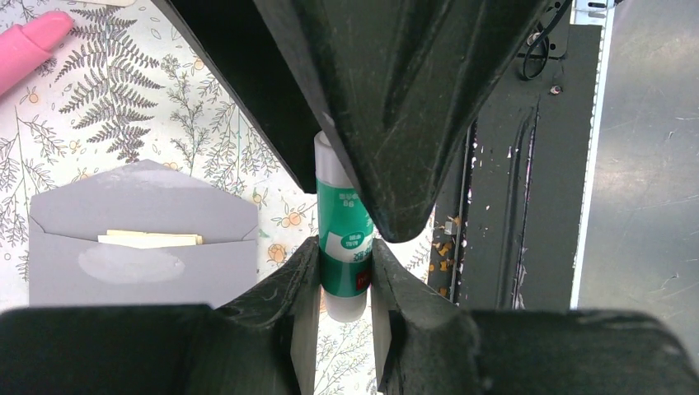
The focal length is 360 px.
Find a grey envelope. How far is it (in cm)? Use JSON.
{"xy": [144, 197], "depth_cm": 34.6}
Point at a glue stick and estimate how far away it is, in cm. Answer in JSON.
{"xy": [345, 225], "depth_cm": 11.6}
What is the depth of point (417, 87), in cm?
7.1
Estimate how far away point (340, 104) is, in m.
0.061
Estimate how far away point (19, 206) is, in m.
0.342
